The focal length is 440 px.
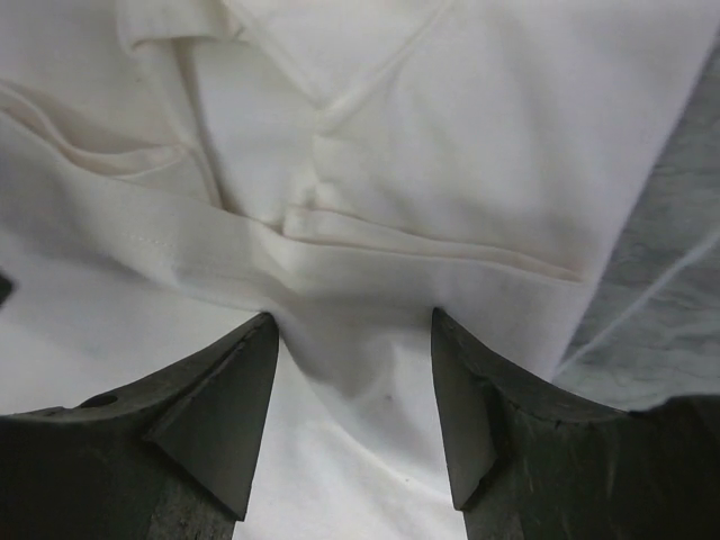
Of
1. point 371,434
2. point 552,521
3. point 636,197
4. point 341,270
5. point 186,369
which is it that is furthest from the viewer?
point 371,434

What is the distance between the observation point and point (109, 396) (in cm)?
7.9

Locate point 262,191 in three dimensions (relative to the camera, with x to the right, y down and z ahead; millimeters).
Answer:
(-34, -24, 142)

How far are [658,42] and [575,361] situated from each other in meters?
0.099

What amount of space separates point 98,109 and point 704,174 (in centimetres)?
18.2

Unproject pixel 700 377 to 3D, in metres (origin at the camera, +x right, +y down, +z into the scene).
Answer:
(0.109, 0.036, 0.144)

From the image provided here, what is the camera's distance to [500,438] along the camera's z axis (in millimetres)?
69

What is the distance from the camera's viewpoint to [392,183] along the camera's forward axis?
0.126m

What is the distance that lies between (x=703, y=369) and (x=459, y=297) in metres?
0.084

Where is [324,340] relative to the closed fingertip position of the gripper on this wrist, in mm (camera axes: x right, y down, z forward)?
(-10, 7, 6)

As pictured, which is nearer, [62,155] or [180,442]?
[180,442]

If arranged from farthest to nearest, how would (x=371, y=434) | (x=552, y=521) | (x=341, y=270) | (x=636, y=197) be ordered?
1. (x=371, y=434)
2. (x=341, y=270)
3. (x=636, y=197)
4. (x=552, y=521)

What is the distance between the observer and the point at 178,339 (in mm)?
175

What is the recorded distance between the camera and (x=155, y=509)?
6.9 centimetres

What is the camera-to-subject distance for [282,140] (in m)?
0.133

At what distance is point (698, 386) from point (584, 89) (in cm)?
10.9

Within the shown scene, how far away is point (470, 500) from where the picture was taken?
0.296 ft

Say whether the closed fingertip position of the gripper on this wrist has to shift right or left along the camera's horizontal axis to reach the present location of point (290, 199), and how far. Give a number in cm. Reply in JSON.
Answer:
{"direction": "left", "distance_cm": 2.0}

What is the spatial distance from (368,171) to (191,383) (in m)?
0.072

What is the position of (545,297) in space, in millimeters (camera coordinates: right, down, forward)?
(53, 9, 134)

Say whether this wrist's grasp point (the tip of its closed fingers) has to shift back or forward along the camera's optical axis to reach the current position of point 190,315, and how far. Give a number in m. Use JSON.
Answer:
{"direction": "forward", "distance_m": 0.019}

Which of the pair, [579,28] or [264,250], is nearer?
[579,28]

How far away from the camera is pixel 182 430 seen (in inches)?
2.95

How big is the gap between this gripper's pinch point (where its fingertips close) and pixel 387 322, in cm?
1.2

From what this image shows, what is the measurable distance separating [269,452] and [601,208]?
155mm

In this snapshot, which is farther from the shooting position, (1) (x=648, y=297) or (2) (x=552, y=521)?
(1) (x=648, y=297)

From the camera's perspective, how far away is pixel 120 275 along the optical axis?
169mm
